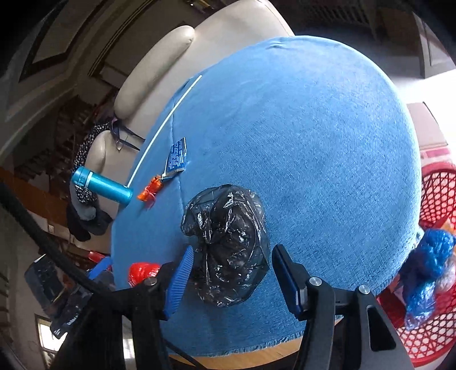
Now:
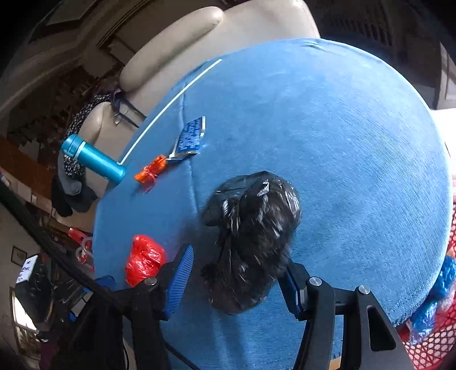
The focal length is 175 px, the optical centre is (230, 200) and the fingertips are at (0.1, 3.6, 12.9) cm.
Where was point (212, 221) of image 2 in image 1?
[190, 232]
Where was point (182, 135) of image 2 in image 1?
[169, 156]
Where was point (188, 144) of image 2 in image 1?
[175, 163]
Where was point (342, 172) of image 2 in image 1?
[290, 166]
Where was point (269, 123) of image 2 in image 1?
[234, 133]
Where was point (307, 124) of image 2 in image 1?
[263, 129]
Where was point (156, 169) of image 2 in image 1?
[154, 188]
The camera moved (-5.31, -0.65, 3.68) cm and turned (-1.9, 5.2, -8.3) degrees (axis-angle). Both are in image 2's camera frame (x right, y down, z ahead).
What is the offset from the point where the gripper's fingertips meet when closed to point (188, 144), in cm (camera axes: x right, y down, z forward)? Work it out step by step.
Same point in image 1: (175, 163)
Lens distortion: small
Without the rotation = (175, 163) rotated by (1.9, -5.2, 8.3) degrees = (163, 147)
Disparity in x = 163 - 188 = -25 px
Pixels from centre = 163 - 230 = -67 px
Depth = (focal length × move right - pixels from centre × move ahead) / disparity = (175 × (-5.31) - (-67) × 3.68) / (-25) = (-929.25 - (-246.56)) / (-25) = -682.69 / (-25) = 27.3 cm
Right of the camera ≈ -7.0 cm
Down from the camera ≈ -9.4 cm
From the fingertips = (right, down, depth) - fingertips = (-7.0, -9.4, 27.3) - (0.1, 3.6, 12.9) = (-7.1, -13.0, 14.4) cm
Would the fingertips close on that exact spot? no
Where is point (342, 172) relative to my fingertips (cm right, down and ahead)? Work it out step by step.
Same point in image 1: (290, 166)
Lens distortion: too large to triangulate
Depth by eye ≈ 13.6 cm
Right of the camera ≈ 10.3 cm
Down from the camera ≈ -2.6 cm
From the fingertips = (right, down, depth) - fingertips = (10.3, -2.6, 13.6) - (0.1, 3.6, 12.9) = (10.2, -6.2, 0.7) cm
Would the fingertips close on that exact spot? no
